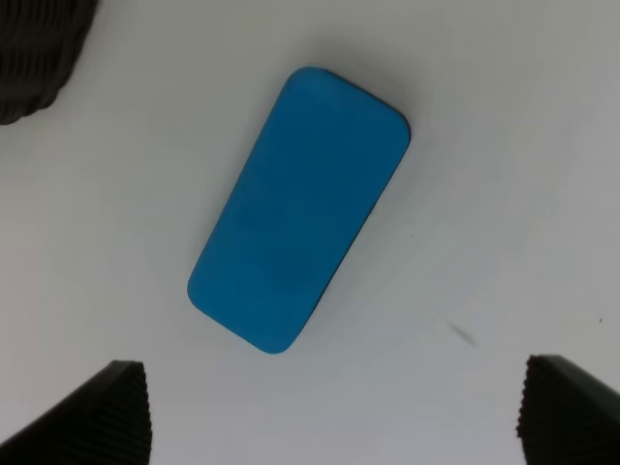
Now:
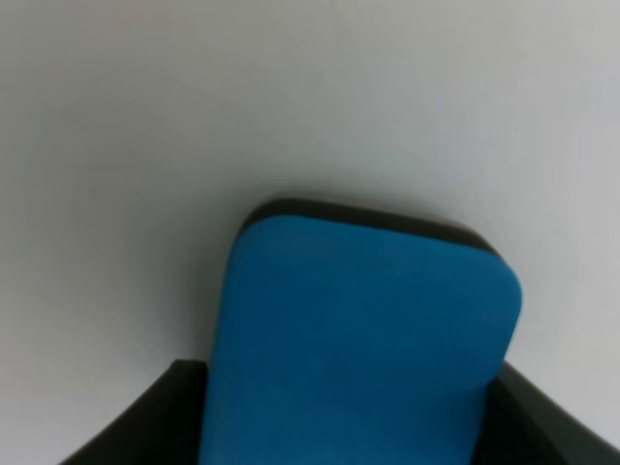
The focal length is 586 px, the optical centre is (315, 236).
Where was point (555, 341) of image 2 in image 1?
[472, 192]
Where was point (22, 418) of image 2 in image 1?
[173, 163]
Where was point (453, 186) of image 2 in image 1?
[428, 78]
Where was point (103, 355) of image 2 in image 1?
[223, 136]
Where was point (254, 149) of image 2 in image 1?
[325, 34]
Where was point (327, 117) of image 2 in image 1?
[367, 23]
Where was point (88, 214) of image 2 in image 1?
[236, 52]
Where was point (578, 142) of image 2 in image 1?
[502, 66]
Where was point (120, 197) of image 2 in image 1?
[254, 46]
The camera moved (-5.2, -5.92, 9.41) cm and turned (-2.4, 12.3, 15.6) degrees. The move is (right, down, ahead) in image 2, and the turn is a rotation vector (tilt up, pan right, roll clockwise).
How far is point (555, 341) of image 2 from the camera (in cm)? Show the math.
In image 1: (472, 192)
Lens distortion: small
Without the rotation = (472, 192) rotated by (2.4, -12.3, -15.6) degrees = (324, 146)
Shift in x = 324 − 555 = -231 px
Pixels from centre = 324 − 315 = 9 px
Depth = (focal length × move right − pixels from centre × move ahead) / shift = (586 × (-5.2) − 9 × 9.41) / (-231) = (-3047.2 − 84.69) / (-231) = -3131.89 / (-231) = 13.6 cm
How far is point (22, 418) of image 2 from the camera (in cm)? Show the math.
In image 1: (173, 163)
Lens distortion: small
Without the rotation = (173, 163) rotated by (2.4, -12.3, -15.6) degrees = (11, 194)
Shift in y = 194 − 418 = -224 px
Pixels from centre = 194 − 236 = -42 px
Depth = (focal length × move down − pixels from centre × move ahead) / shift = (586 × (-5.92) − (-42) × 9.41) / (-224) = (-3469.12 − (-395.22)) / (-224) = -3073.9 / (-224) = 13.7 cm
